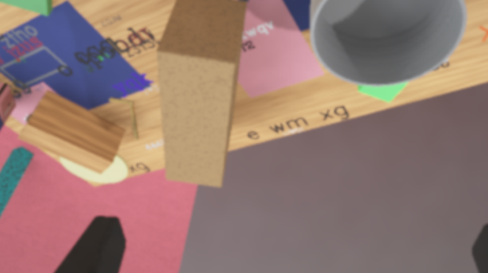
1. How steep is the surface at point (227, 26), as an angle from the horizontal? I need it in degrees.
90°
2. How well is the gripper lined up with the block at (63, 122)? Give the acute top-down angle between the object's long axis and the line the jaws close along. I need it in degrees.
40°
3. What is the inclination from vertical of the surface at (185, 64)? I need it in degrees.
90°
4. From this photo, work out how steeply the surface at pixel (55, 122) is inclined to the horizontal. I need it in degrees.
90°
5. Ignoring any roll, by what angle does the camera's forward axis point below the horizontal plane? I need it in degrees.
38°
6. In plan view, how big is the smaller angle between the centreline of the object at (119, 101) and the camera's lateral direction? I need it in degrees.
85°
